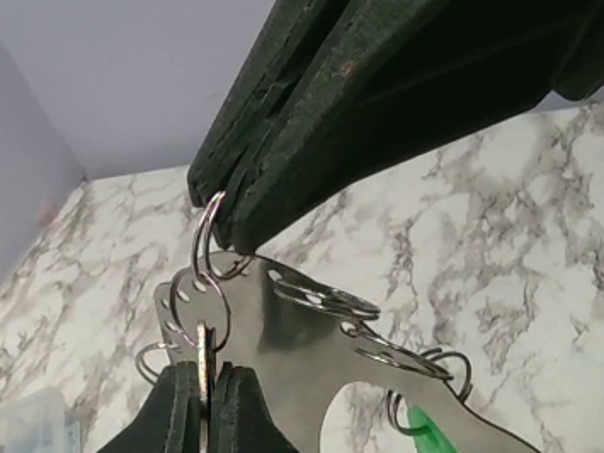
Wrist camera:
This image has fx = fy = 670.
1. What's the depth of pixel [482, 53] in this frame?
13.0 centimetres.
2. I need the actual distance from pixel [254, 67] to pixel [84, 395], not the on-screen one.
54.0 centimetres.
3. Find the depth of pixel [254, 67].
12.3 centimetres.
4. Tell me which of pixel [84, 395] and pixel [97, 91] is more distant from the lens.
Pixel [97, 91].
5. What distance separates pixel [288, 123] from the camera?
12.0 centimetres.
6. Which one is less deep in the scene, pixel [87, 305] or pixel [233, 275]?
Pixel [233, 275].
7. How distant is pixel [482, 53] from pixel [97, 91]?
80.8 centimetres.
